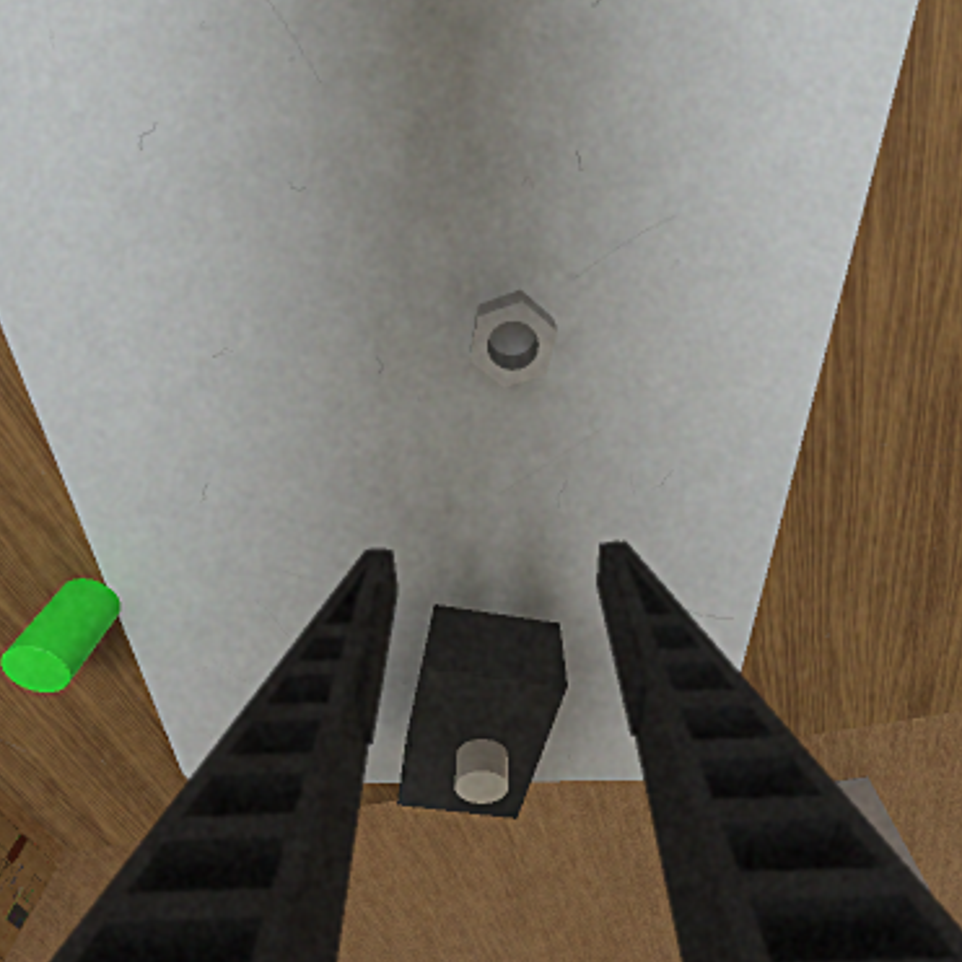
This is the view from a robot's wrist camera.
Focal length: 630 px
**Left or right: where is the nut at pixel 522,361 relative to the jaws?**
right

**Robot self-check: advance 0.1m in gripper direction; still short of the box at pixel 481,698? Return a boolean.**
false

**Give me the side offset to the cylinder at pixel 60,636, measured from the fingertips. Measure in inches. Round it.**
left 6in

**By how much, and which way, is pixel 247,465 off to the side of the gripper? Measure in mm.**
left 92mm

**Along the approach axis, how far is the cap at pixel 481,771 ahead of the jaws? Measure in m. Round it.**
~0.06m

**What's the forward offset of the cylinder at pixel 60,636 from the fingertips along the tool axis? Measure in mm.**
~83mm

